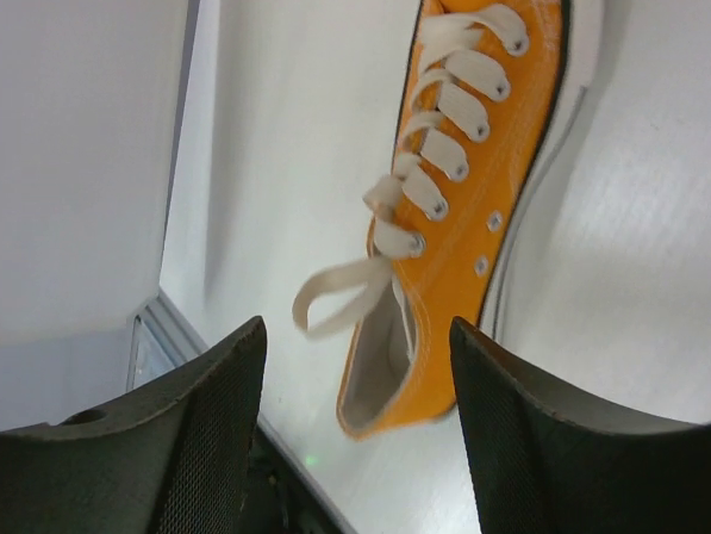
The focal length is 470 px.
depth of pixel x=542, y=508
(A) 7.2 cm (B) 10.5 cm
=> (A) 7.2 cm
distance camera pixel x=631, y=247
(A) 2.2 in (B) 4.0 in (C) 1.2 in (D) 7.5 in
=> (D) 7.5 in
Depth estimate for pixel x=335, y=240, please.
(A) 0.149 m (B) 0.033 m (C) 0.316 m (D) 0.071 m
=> (C) 0.316 m
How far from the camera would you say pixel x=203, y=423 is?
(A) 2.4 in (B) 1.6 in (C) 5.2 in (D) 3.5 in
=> (D) 3.5 in
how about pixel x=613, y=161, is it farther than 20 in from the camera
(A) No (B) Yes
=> (A) No
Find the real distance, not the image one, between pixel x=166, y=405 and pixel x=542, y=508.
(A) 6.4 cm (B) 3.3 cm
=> (A) 6.4 cm
